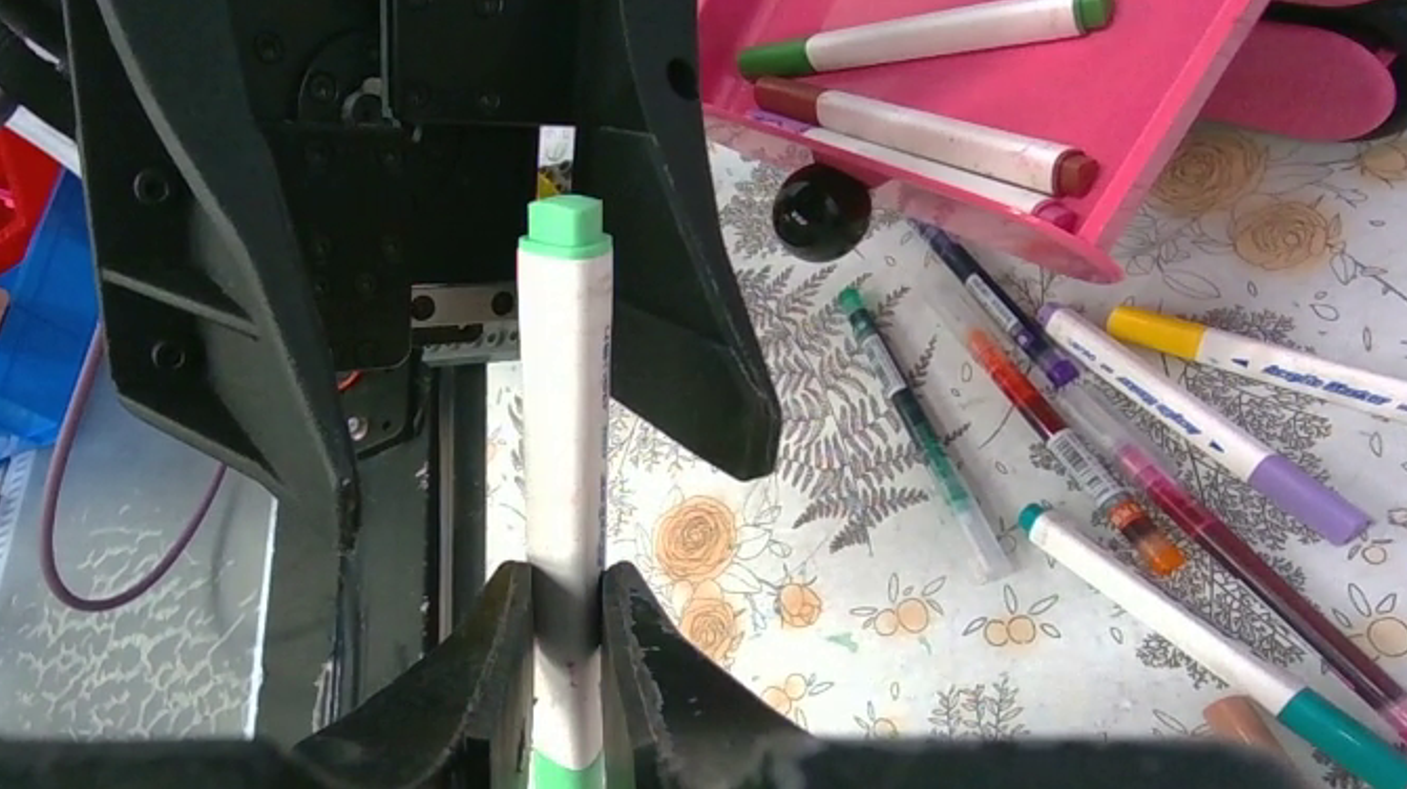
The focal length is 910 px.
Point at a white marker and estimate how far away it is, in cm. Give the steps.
Position in the image: (1191, 420)
Opposite edges: (1040, 313), (1356, 534)
Apparent size = √((1356 - 1040)² + (534 - 313)²) = 386 px
Physical size ≈ 12.1 cm
Depth = focal length · physical size / apparent size = 910 · 12.1 / 386 = 28.5 cm
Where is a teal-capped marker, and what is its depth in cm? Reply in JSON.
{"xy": [1328, 729], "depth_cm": 24.8}
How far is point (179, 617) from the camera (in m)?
0.581
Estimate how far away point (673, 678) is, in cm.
9.2
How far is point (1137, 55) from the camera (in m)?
0.245
